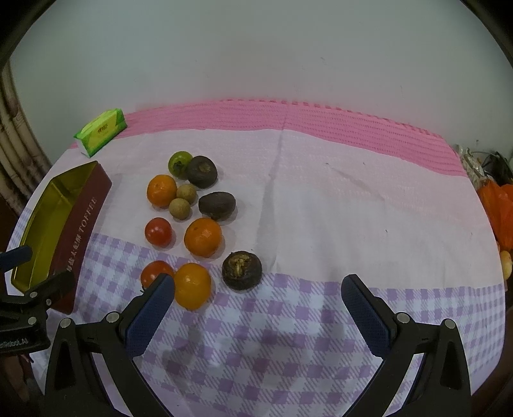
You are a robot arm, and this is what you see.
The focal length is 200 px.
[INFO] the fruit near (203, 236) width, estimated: 36 millimetres
